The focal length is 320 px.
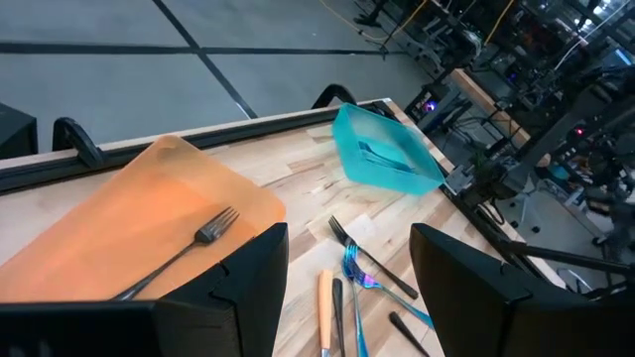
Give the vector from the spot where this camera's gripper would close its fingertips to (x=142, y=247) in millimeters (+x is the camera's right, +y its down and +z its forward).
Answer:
(-212, 55, 251)

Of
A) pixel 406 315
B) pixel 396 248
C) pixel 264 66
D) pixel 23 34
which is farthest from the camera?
pixel 264 66

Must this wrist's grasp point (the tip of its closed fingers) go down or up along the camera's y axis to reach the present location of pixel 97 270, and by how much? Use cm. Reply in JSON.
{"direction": "down", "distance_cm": 7.1}

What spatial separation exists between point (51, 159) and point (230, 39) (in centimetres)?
228.9

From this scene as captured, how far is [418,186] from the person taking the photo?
0.722 metres

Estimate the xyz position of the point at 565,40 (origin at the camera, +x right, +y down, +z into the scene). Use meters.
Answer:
(2.548, -1.478, 3.315)

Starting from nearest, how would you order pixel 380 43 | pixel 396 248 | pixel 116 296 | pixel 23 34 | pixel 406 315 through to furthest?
pixel 116 296, pixel 406 315, pixel 396 248, pixel 23 34, pixel 380 43

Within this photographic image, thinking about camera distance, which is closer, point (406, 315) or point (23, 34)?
point (406, 315)

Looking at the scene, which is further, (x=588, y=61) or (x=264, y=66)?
(x=588, y=61)

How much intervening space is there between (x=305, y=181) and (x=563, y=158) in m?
2.273

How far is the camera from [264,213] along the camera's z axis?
44.7cm

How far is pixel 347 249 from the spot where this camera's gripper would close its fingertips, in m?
0.427

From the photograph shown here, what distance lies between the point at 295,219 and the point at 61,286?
296 millimetres

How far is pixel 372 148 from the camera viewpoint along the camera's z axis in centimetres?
76.8

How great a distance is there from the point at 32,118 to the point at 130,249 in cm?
54.1

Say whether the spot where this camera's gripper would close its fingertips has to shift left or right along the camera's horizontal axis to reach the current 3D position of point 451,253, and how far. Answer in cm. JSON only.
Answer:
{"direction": "right", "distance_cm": 2.3}

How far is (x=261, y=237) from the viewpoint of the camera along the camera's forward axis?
0.092 m

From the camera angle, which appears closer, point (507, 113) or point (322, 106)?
point (322, 106)

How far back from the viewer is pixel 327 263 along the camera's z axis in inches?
19.31

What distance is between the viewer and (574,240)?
11.244 ft

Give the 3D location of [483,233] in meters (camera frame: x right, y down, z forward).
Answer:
(0.411, 0.131, 0.807)

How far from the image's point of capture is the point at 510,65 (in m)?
3.607

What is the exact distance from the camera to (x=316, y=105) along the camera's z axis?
2.765 feet

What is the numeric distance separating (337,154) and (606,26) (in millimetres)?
3947

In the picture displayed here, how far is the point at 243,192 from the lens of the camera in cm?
44.4

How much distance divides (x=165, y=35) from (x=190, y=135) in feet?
6.210

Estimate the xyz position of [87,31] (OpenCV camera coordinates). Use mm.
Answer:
(-1224, -791, 1670)
